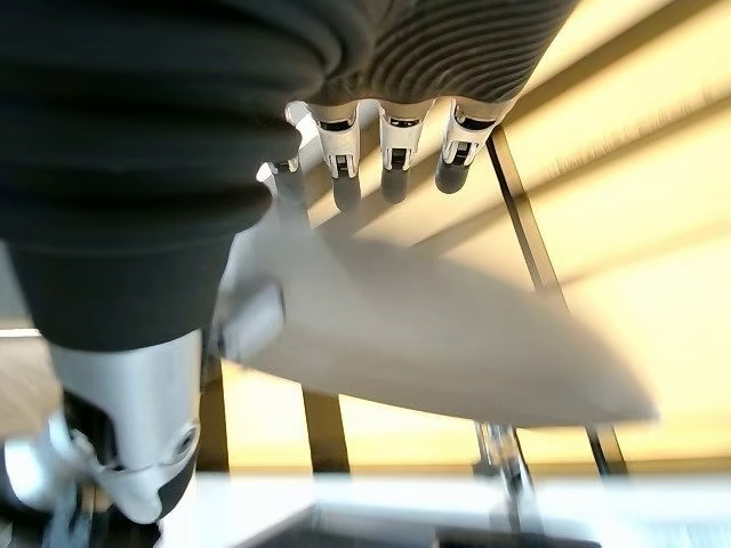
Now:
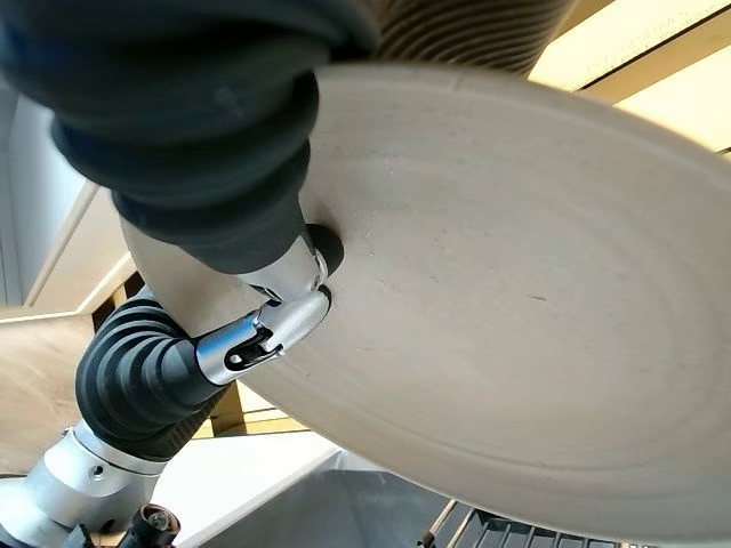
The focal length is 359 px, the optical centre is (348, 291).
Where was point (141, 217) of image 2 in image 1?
on the gripper
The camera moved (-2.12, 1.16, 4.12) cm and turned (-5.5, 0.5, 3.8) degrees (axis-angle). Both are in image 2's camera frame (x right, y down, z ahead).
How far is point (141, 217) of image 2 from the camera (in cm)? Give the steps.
Same point in image 1: it moves with the camera, so can't triangulate
Depth by eye ≈ 6.6 cm
